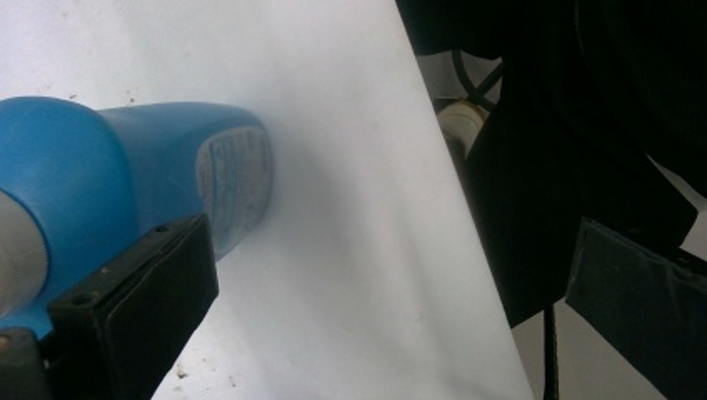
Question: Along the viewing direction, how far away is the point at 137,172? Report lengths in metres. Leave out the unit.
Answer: 0.102

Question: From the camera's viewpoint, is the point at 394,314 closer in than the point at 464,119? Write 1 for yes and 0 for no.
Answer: 1

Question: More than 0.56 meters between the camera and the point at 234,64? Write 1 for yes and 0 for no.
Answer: 0

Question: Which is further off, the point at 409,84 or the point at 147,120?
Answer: point at 409,84

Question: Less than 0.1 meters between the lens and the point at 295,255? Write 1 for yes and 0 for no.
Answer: 0

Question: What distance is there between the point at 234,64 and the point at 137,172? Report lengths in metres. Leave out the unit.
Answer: 0.163

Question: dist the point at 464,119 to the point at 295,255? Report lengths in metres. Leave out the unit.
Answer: 0.535

